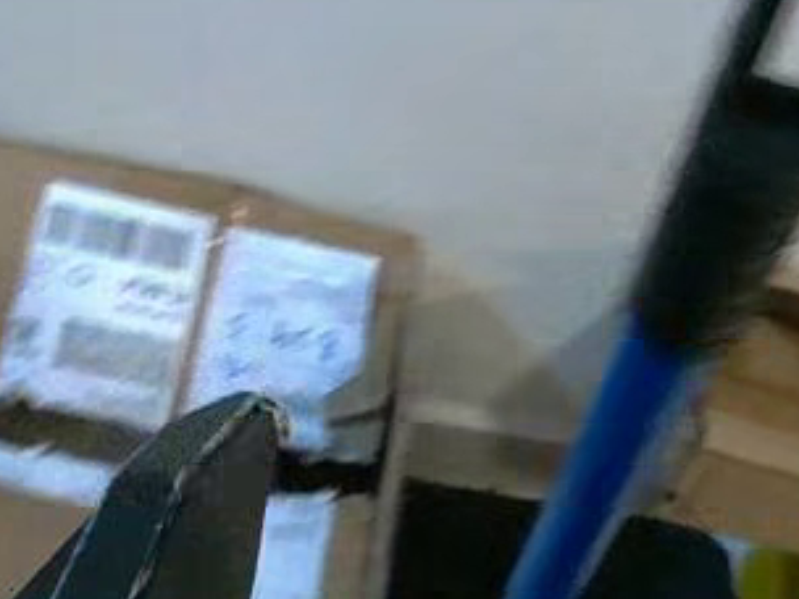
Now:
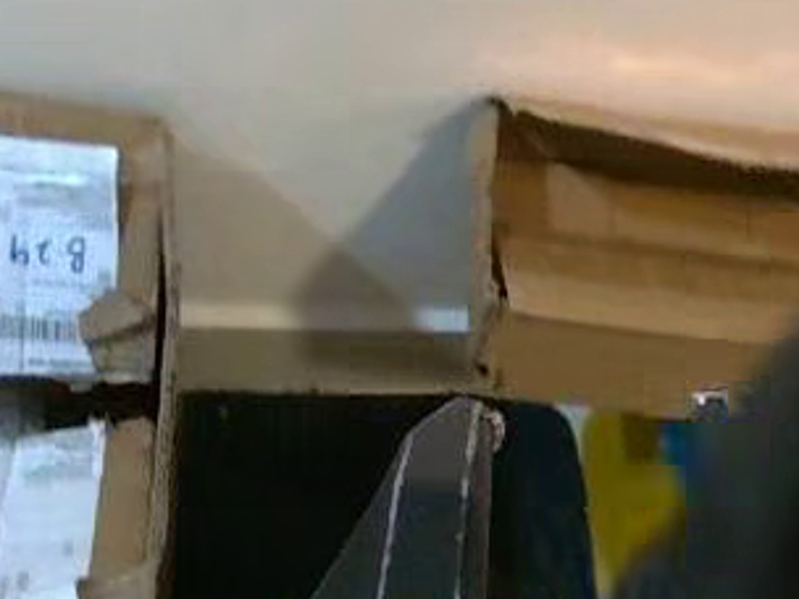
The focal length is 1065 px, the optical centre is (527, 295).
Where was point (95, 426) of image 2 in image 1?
[322, 496]
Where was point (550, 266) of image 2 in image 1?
[747, 411]
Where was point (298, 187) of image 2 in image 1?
[517, 308]
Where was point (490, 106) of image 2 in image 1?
hidden
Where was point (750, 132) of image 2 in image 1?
out of view
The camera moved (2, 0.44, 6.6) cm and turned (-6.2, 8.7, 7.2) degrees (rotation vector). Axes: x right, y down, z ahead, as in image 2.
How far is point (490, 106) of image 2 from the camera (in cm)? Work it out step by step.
In image 1: hidden, so can't triangulate
Depth by eye ≈ 59.1 cm
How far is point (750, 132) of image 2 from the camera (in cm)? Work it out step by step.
In image 1: out of view, so can't triangulate
Depth by eye ≈ 63.7 cm
